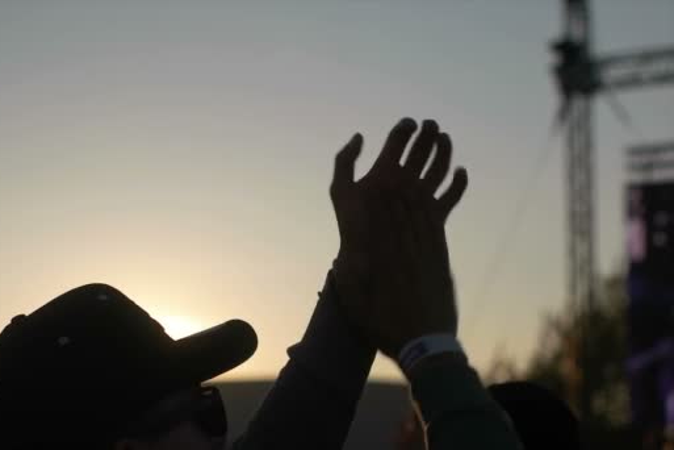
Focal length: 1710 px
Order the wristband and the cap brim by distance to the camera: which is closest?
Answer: The wristband.
